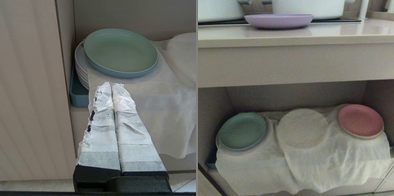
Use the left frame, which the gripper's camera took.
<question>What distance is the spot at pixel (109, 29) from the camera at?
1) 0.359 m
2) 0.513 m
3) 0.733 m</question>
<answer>2) 0.513 m</answer>
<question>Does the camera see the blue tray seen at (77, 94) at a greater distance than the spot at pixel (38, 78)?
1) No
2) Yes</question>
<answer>2) Yes</answer>
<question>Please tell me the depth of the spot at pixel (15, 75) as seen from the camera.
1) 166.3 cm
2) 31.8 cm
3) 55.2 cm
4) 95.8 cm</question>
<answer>2) 31.8 cm</answer>
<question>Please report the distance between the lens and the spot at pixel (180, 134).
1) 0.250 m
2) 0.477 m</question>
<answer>2) 0.477 m</answer>
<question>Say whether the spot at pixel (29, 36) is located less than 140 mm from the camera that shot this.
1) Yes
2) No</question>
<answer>2) No</answer>
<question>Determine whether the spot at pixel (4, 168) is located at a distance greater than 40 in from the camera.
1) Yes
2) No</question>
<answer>2) No</answer>
